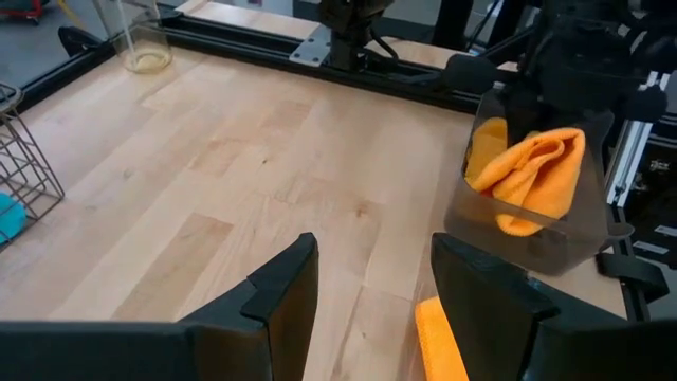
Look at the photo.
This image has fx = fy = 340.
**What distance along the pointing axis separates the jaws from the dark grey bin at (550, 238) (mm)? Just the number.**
161

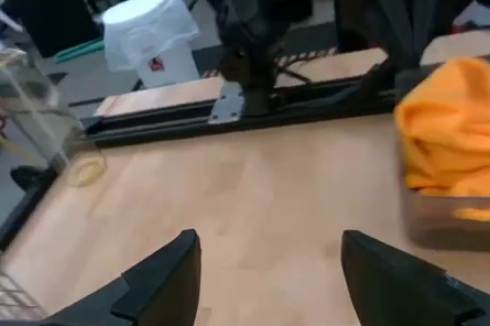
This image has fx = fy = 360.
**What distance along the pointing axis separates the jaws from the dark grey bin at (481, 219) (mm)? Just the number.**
152

